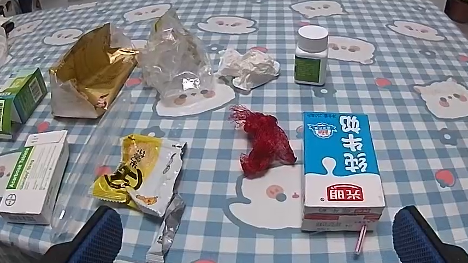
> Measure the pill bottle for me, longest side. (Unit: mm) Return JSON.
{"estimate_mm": 75}
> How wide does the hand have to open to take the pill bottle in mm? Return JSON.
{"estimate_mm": 40}
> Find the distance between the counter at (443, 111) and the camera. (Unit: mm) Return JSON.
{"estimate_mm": 387}
